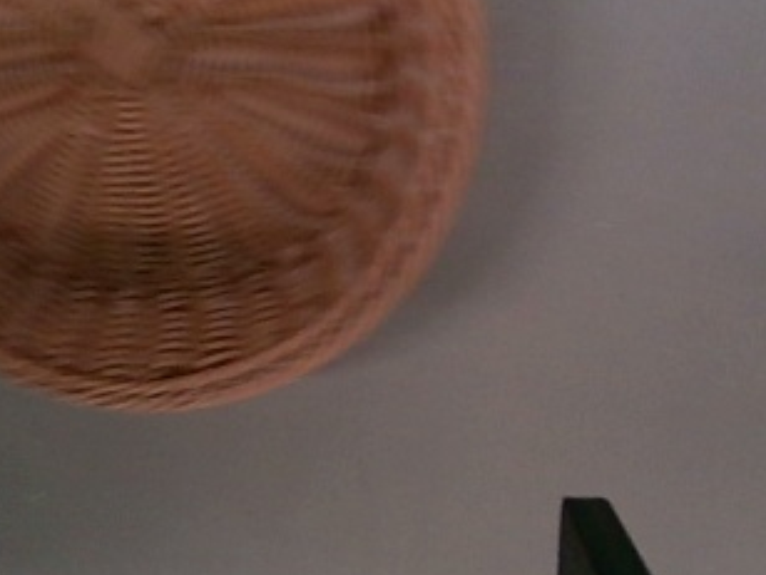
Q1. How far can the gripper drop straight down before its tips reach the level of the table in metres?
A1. 0.263 m

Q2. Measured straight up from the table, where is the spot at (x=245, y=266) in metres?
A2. 0.015 m

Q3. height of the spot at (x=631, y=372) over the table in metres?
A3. 0.000 m

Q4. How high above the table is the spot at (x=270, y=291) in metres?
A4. 0.025 m

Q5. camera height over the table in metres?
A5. 0.398 m

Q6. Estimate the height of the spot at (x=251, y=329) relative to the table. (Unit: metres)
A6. 0.039 m

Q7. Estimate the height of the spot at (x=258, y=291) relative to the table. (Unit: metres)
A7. 0.023 m

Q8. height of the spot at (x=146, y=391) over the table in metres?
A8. 0.055 m

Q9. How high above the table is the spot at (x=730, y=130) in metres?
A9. 0.000 m

